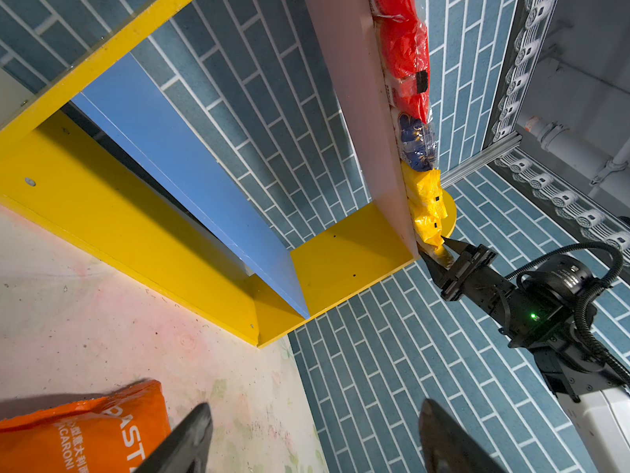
<question>Say whether the arm needs to shift left or right to align with the orange bag at [49, 430].</question>
<answer>left</answer>
<question>Identify whether the end effector should move up or down in the wrist image to point at the orange bag at [49, 430].</question>
<answer>down</answer>
<question>Suppose you drive the end effector forward by 30 mm. Would you still come up short of the orange bag at [49, 430]?</question>
<answer>yes</answer>
